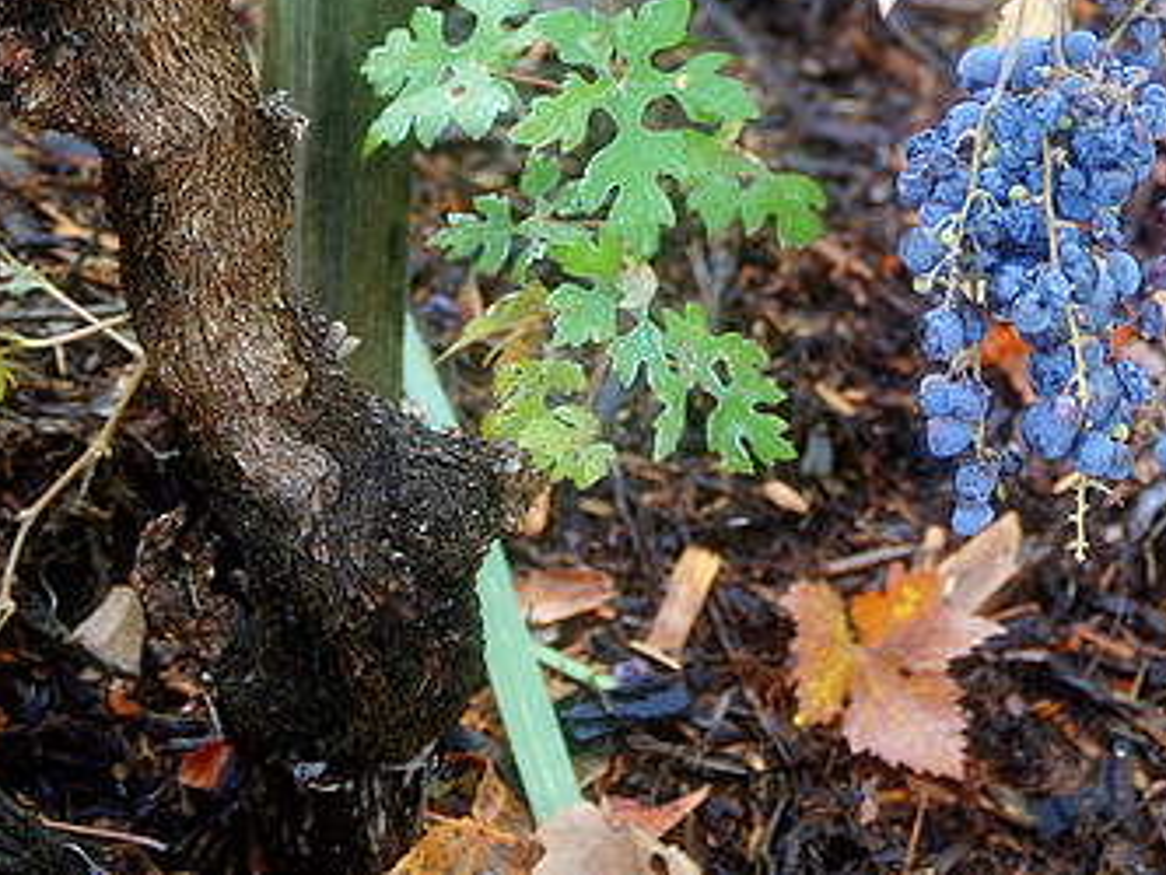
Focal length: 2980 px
* **range delta the dried brown leaf @ column 887, row 666 minus the spot at pixel column 299, row 414:** 184 mm.
* **more distant of the spot at pixel column 225, row 558 / the spot at pixel column 884, row 29:** The spot at pixel column 884, row 29.
* **dist the spot at pixel column 884, row 29 to the spot at pixel column 225, row 558:** 562 mm.
